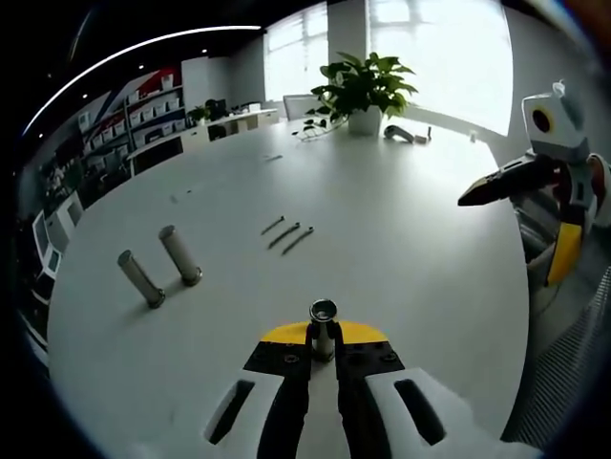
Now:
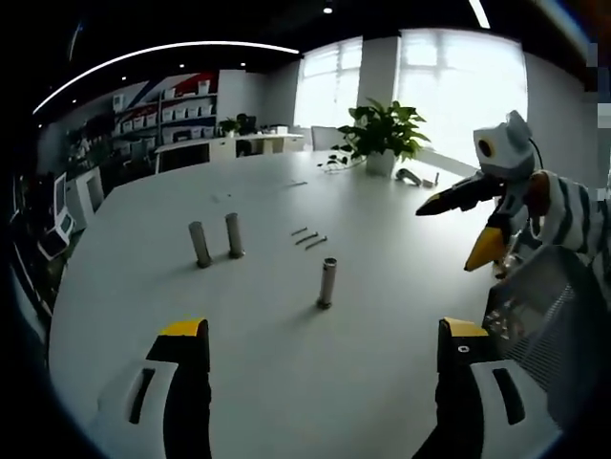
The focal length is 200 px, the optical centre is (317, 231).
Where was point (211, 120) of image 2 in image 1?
[180, 113]
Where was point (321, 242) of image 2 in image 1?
[305, 237]
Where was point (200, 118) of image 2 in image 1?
[169, 113]
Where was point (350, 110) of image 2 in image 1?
[322, 68]
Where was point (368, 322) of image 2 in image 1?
hidden
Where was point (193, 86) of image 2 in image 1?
[156, 83]
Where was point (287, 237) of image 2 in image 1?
[258, 238]
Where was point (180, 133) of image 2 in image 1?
[152, 133]
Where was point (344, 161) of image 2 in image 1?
[322, 124]
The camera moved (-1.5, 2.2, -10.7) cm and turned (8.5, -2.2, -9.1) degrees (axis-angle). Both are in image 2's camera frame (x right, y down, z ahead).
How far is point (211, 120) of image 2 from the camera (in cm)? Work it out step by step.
Same point in image 1: (180, 113)
Lens distortion: too large to triangulate
Depth by eye ≈ 419.4 cm
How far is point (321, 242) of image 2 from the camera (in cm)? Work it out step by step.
Same point in image 1: (305, 237)
Lens distortion: small
Corrected for the turn = (305, 237) rotated by (-8.5, 2.2, 9.1) degrees = (309, 265)
Disparity in y = 265 − 242 = 23 px
Pixels from centre = 265 − 231 = 34 px
Depth = (focal length × move down − pixels from centre × move ahead) / disparity = (200 × 2.2 − 34 × (-10.7)) / 23 = (440 − (-363.8)) / 23 = 803.8 / 23 = 34.9 cm
